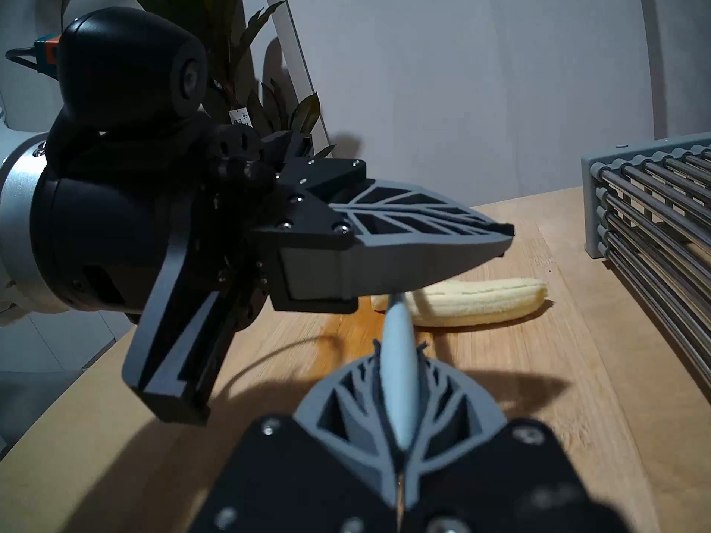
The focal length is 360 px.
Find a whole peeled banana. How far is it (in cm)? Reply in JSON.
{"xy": [474, 302], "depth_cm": 23.5}
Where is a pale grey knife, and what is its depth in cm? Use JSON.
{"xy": [397, 349], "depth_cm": 10.2}
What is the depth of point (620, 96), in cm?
122.1
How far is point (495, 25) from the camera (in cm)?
133.3
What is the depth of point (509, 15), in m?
1.162
